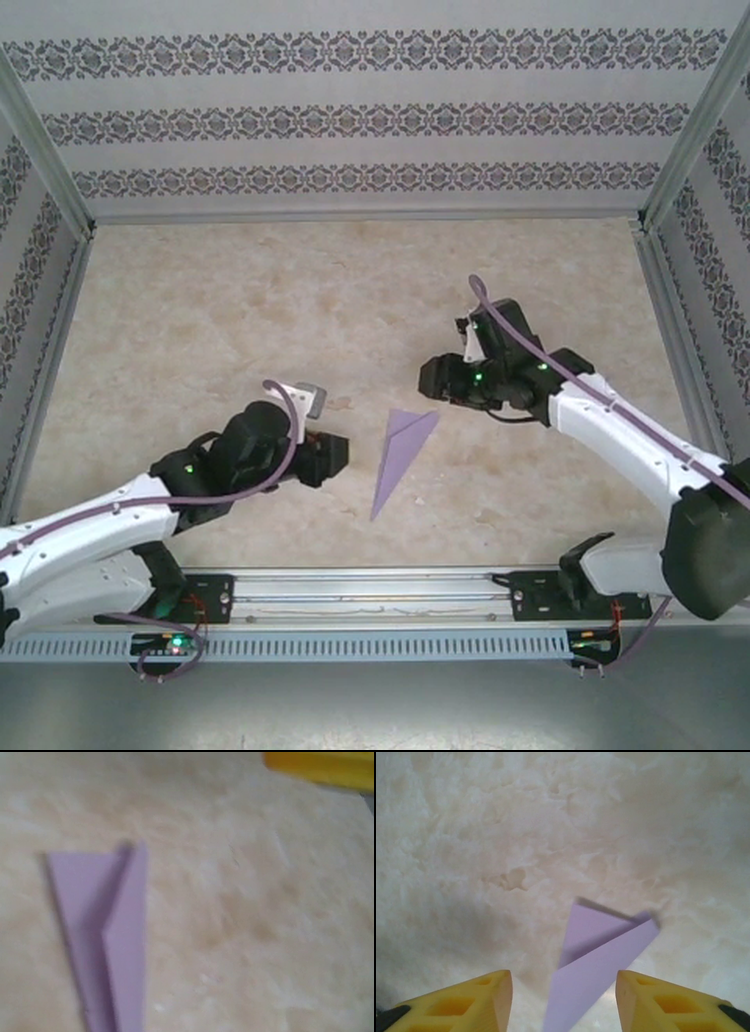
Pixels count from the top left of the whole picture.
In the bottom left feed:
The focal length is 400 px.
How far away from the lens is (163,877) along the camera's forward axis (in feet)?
0.995

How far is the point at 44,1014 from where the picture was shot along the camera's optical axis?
0.204 meters

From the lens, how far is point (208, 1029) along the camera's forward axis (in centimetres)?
26.9

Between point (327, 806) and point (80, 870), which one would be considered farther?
point (327, 806)

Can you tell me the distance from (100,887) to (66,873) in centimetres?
2.5

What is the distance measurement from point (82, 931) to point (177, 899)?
8.7 centimetres

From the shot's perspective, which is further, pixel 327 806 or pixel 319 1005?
pixel 327 806

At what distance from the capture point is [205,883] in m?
0.329

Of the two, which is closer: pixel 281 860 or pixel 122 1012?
pixel 122 1012

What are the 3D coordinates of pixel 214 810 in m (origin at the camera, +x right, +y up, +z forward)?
(0.024, 0.074, 0.379)

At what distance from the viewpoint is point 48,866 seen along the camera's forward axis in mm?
246

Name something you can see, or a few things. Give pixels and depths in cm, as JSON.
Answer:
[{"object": "plane", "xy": [112, 979], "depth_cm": 22.8}]

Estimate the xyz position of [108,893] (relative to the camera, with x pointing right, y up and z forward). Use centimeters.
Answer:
(-5.2, -0.1, 26.0)

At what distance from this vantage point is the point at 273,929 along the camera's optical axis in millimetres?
358

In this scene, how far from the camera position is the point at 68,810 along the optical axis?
10.81 inches

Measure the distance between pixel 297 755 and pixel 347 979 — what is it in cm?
25.4

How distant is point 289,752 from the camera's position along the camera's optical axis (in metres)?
0.217

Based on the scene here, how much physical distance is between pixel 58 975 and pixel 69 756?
0.168m
